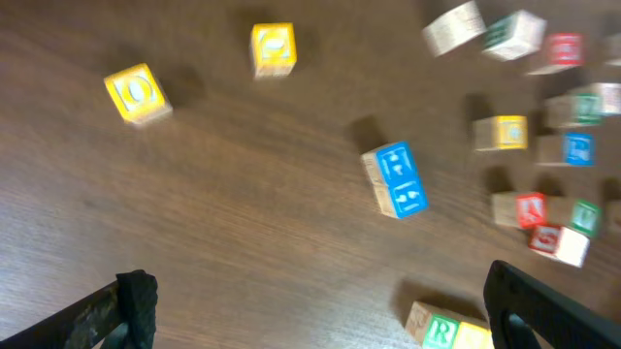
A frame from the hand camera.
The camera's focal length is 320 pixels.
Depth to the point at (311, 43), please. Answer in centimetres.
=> 28.2 centimetres.
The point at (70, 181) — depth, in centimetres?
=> 24.0 centimetres.
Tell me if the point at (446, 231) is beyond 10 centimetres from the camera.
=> Yes.
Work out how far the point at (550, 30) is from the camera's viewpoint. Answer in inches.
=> 13.3 inches.
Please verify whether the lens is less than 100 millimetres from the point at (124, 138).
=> No.
